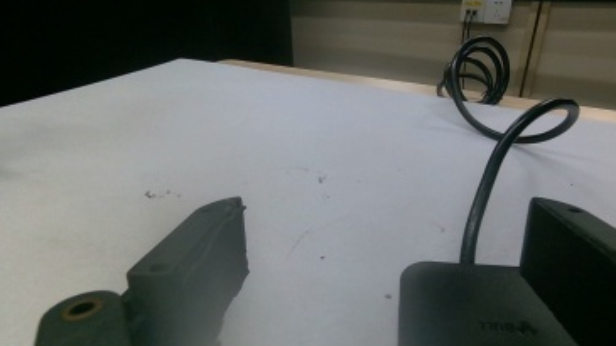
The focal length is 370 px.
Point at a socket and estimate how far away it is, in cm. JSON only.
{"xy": [486, 10], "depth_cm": 131.6}
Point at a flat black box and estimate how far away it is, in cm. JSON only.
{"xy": [490, 338], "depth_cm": 9.7}
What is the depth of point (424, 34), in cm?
147.0
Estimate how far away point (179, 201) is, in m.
0.264
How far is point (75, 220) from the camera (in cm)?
25.1
